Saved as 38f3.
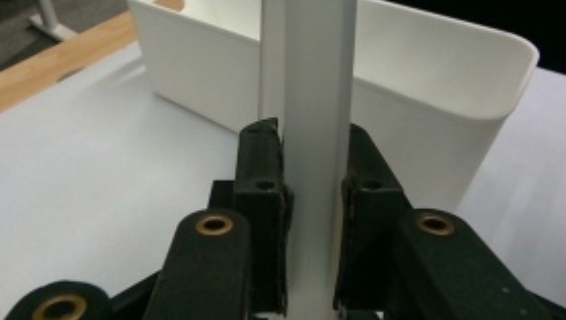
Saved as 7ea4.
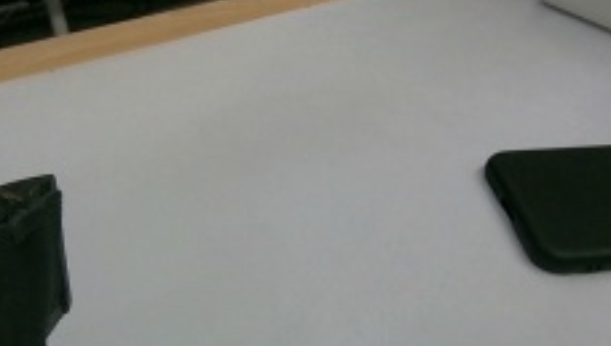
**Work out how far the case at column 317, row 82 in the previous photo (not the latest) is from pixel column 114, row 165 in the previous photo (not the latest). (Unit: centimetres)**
28.0

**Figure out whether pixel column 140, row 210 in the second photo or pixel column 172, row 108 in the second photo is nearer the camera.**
pixel column 140, row 210 in the second photo

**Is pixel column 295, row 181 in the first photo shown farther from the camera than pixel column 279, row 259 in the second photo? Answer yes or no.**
No

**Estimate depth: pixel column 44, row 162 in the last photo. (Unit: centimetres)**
30.3

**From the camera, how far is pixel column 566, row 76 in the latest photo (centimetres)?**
37.8

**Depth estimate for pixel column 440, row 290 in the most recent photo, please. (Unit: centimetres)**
23.7

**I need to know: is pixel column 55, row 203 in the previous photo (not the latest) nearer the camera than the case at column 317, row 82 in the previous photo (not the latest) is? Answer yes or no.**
No

